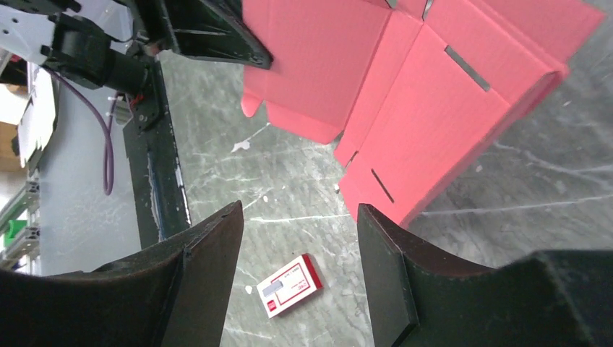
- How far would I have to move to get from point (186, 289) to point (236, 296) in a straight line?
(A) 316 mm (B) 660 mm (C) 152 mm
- A
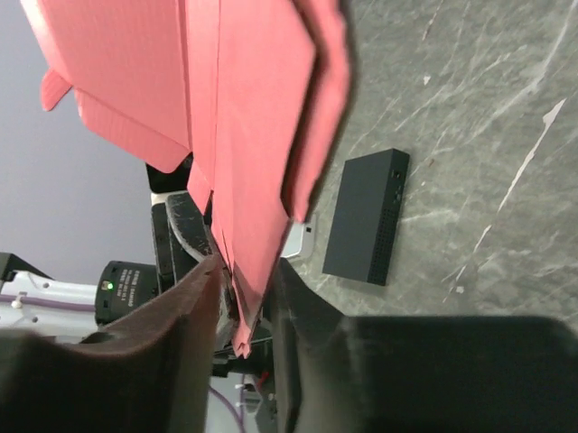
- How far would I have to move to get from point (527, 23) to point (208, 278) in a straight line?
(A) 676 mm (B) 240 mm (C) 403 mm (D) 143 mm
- C
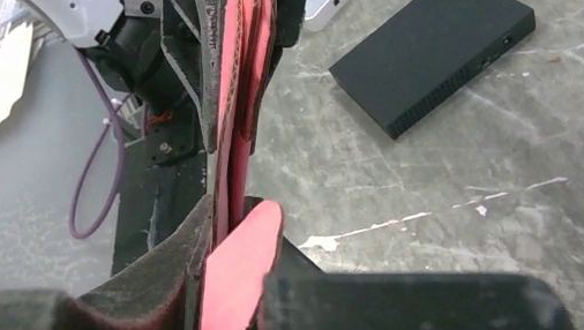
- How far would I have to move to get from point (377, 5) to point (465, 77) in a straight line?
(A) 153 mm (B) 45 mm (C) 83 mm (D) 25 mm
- A
